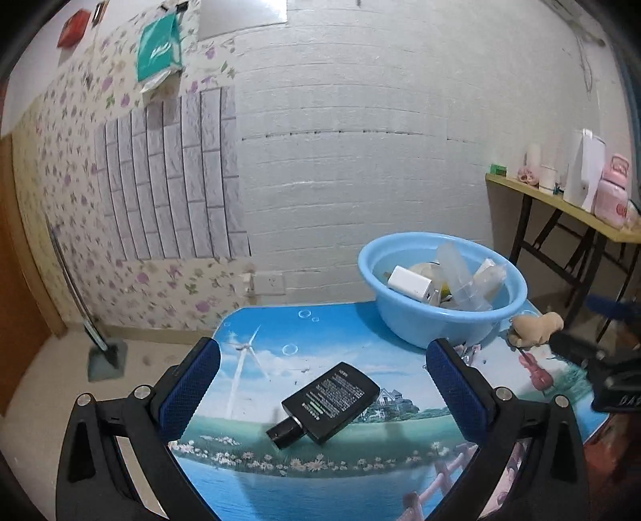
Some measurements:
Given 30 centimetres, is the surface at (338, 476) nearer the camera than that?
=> yes
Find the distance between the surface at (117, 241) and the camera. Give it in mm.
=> The depth is 762 millimetres.
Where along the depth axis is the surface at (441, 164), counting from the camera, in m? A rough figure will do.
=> About 0.72 metres.
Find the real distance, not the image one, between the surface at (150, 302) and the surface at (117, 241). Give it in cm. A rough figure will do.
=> I'd say 32 centimetres.
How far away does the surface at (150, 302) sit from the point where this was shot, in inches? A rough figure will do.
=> It's about 36 inches away.
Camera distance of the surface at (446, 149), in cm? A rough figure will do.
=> 70 centimetres, roughly.
